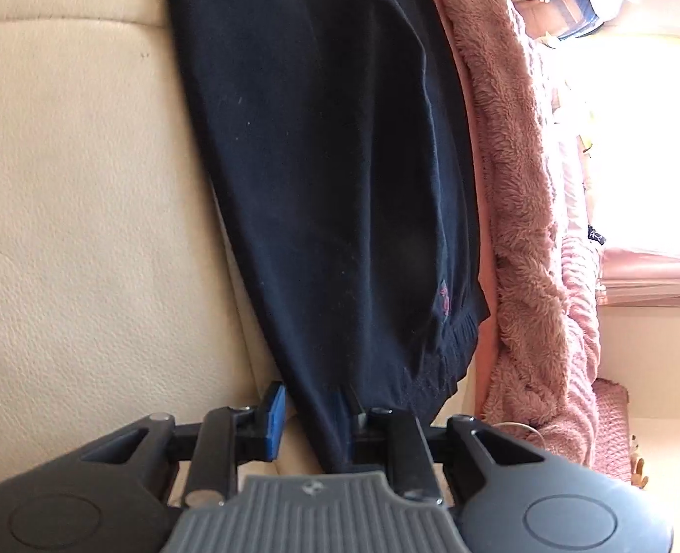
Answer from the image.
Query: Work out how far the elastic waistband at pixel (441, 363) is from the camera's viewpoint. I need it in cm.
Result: 27.1
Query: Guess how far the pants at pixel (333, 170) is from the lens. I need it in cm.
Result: 18.3
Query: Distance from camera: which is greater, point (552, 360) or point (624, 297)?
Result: point (624, 297)
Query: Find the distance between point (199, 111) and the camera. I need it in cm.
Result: 12.9
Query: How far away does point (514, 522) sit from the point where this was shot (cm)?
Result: 4.5
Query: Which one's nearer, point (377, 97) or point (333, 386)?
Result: point (333, 386)
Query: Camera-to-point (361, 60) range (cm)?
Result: 19.5
